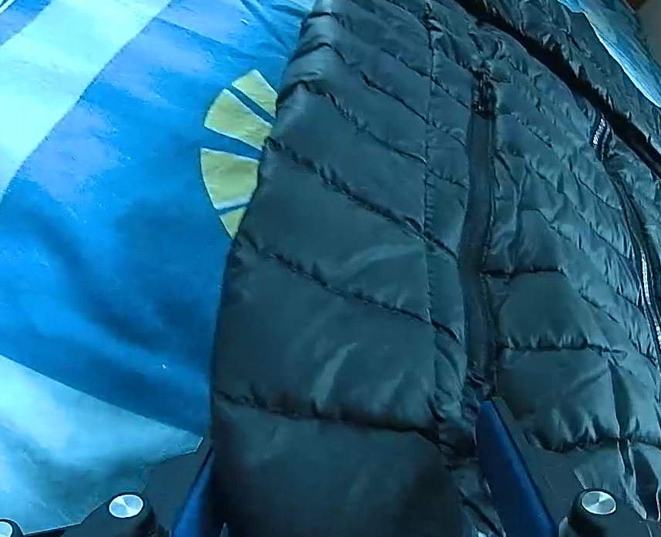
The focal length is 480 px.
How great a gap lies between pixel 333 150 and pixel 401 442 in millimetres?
97

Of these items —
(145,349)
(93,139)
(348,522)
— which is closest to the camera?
(348,522)

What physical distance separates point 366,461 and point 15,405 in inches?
3.32

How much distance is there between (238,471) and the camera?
3.45 inches

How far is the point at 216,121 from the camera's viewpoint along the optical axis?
0.537ft

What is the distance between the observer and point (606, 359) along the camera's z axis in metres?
0.144

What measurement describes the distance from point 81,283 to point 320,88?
4.30 inches

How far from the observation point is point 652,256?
0.273 meters

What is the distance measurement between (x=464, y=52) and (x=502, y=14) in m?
0.101

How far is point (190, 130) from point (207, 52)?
0.163 feet

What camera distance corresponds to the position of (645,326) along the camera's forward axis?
0.734ft

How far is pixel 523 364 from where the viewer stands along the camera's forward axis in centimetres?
13.7

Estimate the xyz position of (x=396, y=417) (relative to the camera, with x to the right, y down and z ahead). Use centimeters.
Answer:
(1.5, 3.5, 10.5)

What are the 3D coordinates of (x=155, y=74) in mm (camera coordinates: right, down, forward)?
(-68, -75, 161)

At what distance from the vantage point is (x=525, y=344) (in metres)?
0.143

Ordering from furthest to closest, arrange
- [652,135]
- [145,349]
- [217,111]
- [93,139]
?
[652,135]
[217,111]
[93,139]
[145,349]

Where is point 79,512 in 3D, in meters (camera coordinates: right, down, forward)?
(-0.058, 0.054, 0.085)

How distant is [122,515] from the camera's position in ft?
0.218

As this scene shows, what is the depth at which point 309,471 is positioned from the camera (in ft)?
0.302

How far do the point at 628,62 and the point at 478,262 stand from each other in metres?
0.870

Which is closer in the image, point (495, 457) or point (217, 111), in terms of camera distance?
point (495, 457)

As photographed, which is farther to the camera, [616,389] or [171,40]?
[171,40]
